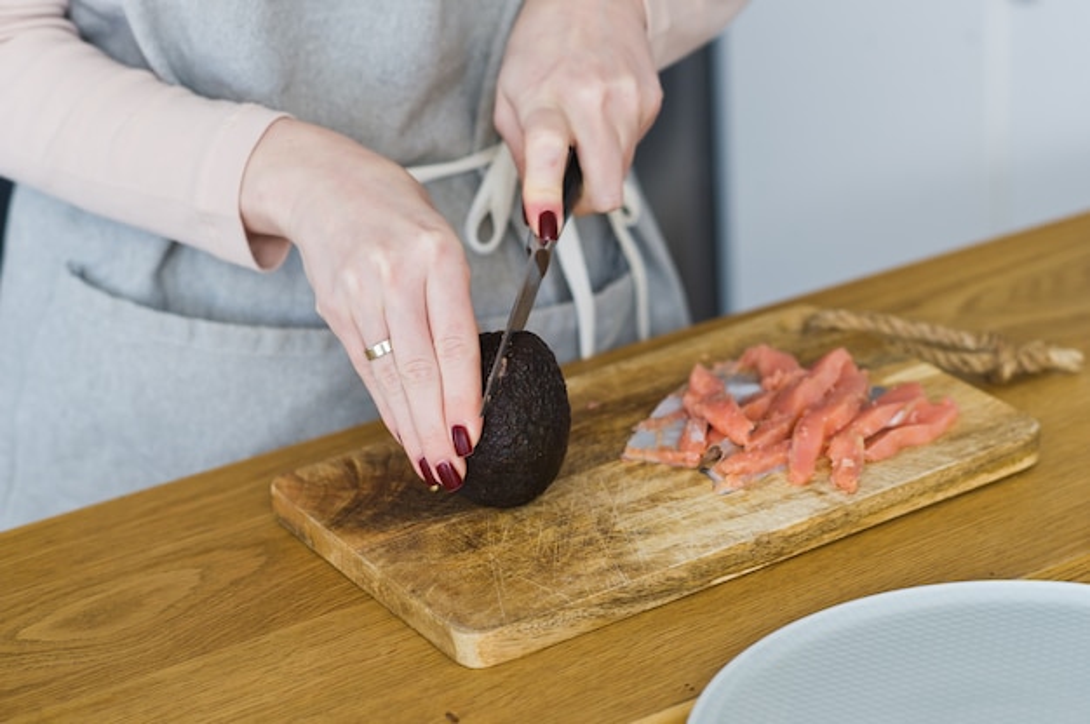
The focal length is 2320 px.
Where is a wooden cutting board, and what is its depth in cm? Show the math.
Pixel: (622, 505)
Opposite edges: (324, 557), (1035, 422)
Apparent span = √((1035 - 324)² + (557 - 422)²) = 724 px
Real span ≈ 36.6 cm
Distance = focal length · real span / apparent span = 2320 · 36.6 / 724 = 117.3 cm
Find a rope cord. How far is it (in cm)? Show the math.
Pixel: (956, 345)
Opposite edges: (810, 317), (1078, 369)
Apparent span = √((1078 - 810)² + (369 - 317)²) = 273 px
Real span ≈ 15.7 cm
Distance = focal length · real span / apparent span = 2320 · 15.7 / 273 = 133.4 cm
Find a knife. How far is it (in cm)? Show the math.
Pixel: (533, 274)
Opposite edges: (481, 413), (575, 155)
Apparent span = √((575 - 481)² + (413 - 155)²) = 275 px
Real span ≈ 14.3 cm
Distance = focal length · real span / apparent span = 2320 · 14.3 / 275 = 120.6 cm
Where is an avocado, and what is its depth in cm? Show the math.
Pixel: (519, 423)
Opposite edges: (507, 507), (531, 333)
Apparent span = √((531 - 507)² + (507 - 333)²) = 176 px
Real span ≈ 8.9 cm
Distance = focal length · real span / apparent span = 2320 · 8.9 / 176 = 117.3 cm
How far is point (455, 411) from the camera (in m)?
1.15
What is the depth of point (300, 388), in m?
1.40
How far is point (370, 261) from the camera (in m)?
1.14
